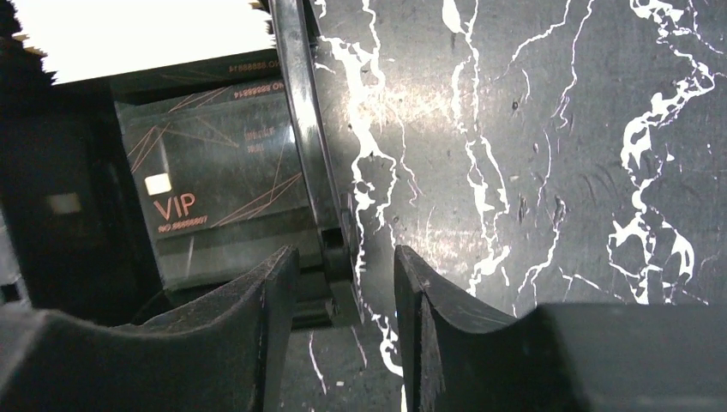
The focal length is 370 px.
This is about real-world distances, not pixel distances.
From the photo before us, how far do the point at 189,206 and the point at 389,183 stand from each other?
10.5cm

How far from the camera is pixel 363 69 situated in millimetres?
194

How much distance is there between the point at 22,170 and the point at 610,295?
0.964 ft

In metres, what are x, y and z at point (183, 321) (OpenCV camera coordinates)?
(-0.036, 0.022, 0.073)

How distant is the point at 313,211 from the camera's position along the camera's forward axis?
12.5cm

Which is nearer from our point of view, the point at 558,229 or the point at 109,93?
the point at 109,93

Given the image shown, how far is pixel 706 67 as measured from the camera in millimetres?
200

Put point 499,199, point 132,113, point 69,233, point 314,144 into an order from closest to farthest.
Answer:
point 314,144, point 69,233, point 132,113, point 499,199

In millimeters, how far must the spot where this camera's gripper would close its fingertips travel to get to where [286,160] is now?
63

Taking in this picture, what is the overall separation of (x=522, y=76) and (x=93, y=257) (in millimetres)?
228

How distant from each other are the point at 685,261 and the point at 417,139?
0.176 metres

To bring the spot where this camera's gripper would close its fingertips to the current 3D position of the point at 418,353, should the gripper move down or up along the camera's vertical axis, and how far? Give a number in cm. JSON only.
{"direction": "down", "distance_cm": 1.9}

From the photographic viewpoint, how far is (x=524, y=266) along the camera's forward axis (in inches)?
8.45

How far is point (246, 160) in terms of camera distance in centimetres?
18.4

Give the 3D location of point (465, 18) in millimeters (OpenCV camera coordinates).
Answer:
(53, -100, 192)

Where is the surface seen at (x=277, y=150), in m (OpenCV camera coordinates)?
(-0.043, -0.029, 0.184)

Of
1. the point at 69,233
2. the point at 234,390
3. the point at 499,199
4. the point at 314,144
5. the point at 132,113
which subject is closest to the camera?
the point at 234,390

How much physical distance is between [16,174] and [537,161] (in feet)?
0.768

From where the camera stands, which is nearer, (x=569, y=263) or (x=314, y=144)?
(x=314, y=144)

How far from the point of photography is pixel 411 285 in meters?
0.104

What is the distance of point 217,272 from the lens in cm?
19.8

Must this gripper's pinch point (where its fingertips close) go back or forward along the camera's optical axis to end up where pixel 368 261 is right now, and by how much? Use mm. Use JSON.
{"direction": "forward", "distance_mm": 62}

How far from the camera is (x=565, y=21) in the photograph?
194 mm

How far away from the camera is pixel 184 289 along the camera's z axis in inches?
7.82

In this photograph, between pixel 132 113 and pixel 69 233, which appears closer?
pixel 69 233

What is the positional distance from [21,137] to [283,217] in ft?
0.350

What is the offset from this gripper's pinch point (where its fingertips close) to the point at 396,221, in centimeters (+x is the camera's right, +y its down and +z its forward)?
(2.6, -1.1, 5.9)
